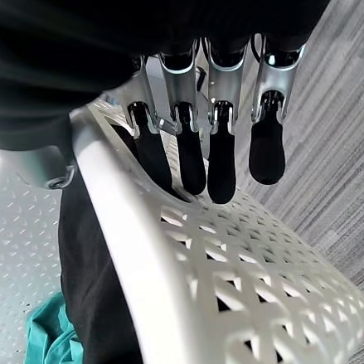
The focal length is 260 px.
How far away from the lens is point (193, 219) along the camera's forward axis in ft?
0.278

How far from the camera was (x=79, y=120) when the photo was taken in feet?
0.308

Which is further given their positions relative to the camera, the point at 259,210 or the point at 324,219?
the point at 324,219

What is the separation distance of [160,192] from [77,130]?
0.036 m

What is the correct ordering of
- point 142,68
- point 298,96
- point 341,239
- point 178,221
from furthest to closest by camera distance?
point 298,96 > point 341,239 > point 142,68 > point 178,221

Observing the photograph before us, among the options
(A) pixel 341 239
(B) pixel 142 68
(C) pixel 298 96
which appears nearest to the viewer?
(B) pixel 142 68

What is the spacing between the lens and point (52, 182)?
0.094 meters

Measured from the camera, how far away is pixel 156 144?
11.6cm

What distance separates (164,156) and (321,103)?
3.004 ft

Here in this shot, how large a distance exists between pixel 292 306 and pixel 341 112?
2.903 ft

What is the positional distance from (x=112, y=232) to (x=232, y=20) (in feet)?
0.192

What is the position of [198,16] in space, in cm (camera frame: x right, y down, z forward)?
(0.4, -3.6, 5.8)

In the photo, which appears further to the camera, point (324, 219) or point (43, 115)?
point (324, 219)

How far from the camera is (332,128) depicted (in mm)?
809

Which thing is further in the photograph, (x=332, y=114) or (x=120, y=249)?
(x=332, y=114)

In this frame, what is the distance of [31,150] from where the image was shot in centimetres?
8.2

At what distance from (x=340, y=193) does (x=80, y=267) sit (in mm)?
799

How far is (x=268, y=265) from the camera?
8.7cm

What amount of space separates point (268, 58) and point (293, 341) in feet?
0.304

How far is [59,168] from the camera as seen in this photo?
0.092 meters

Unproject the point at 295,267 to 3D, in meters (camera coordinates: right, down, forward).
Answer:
(0.044, 0.033, 0.099)

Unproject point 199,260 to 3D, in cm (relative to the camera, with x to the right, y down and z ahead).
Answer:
(0.5, 2.0, 6.5)

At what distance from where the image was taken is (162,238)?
0.207ft
